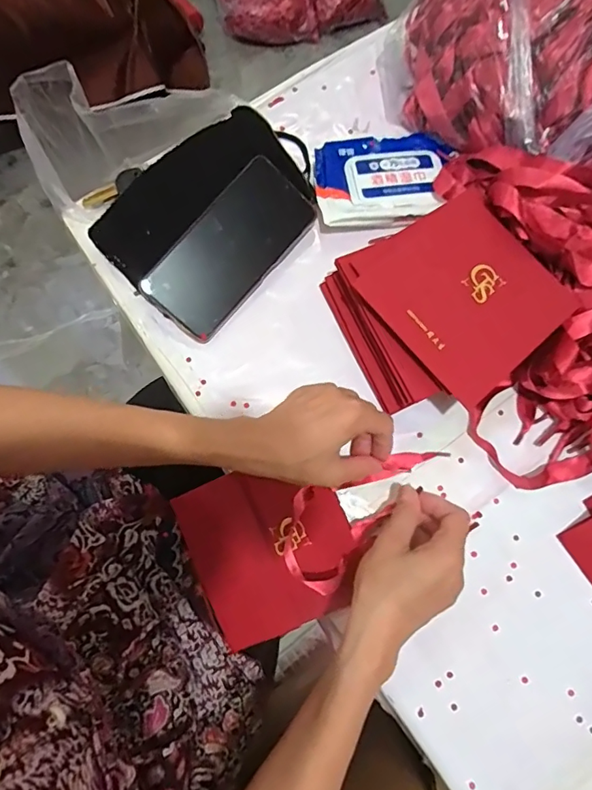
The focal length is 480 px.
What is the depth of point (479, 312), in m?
0.403
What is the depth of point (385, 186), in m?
0.465
